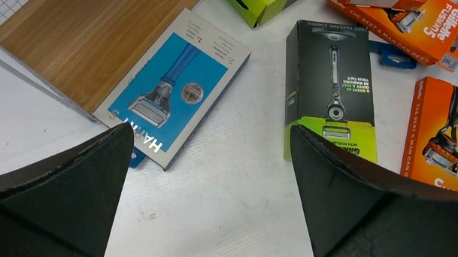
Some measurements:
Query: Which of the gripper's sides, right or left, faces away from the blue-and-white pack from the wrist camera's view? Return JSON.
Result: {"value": "right"}
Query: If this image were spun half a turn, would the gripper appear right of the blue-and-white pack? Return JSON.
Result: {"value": "no"}
